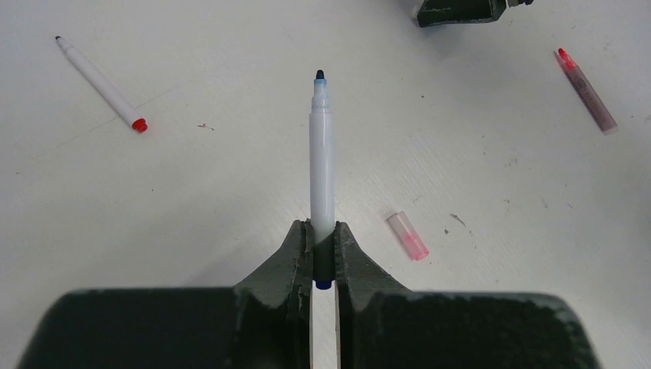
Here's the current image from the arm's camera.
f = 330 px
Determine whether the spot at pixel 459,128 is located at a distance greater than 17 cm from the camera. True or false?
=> true
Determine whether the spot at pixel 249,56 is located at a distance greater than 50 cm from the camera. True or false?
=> false
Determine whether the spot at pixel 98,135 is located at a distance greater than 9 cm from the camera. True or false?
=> true
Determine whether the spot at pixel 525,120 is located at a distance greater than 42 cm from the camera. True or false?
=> false
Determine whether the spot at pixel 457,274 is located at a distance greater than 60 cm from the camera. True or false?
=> false
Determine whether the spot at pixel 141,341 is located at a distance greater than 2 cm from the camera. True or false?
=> true
